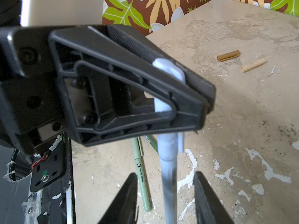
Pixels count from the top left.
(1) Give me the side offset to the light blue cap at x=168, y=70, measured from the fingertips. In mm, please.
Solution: Right: 4 mm.
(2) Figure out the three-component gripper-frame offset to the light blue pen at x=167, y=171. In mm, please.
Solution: Right: 4 mm, up: 3 mm, forward: 5 mm.
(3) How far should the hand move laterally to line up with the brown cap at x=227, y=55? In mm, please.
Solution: Right: 175 mm.
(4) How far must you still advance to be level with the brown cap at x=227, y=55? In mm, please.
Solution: 341 mm.
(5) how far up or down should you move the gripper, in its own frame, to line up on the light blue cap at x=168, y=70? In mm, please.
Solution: Up: 63 mm.
